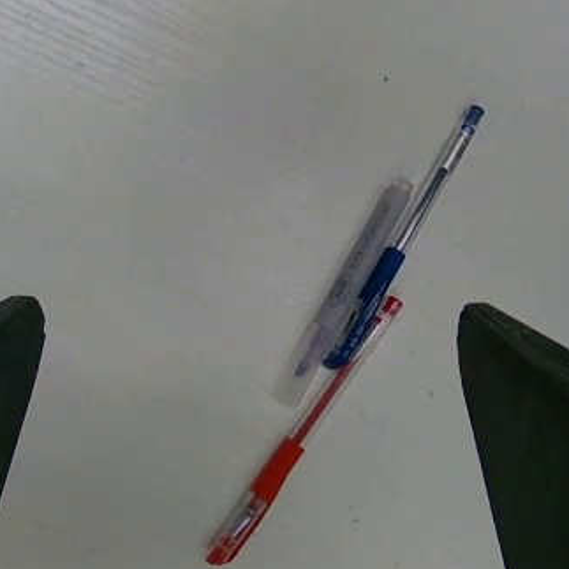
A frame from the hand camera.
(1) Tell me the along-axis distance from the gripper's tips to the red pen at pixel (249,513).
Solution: I'd say 1.9 centimeters.
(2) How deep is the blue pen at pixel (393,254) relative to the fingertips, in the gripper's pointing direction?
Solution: 12.0 centimeters in the pointing direction.
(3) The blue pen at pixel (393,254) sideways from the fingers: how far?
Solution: Maybe 6.3 centimeters to the right.
